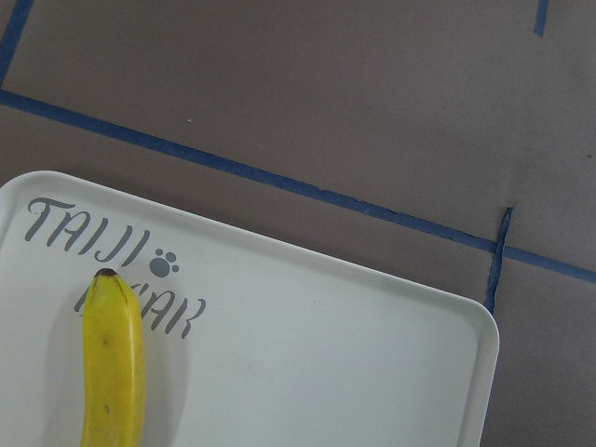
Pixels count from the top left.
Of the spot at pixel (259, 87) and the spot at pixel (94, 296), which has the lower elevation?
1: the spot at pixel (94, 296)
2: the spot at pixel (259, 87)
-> 2
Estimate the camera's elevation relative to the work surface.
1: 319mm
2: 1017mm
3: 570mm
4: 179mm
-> 1
